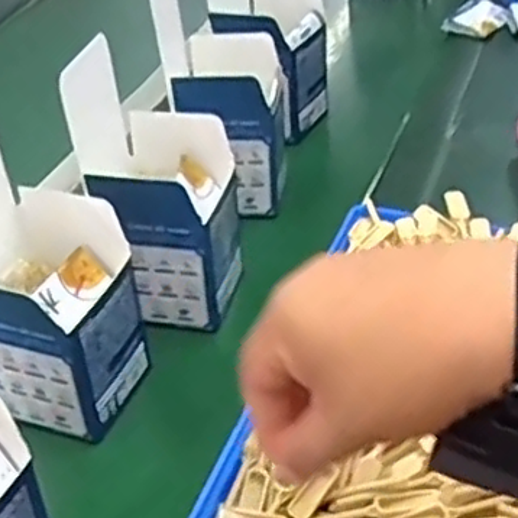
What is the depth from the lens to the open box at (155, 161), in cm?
58.4
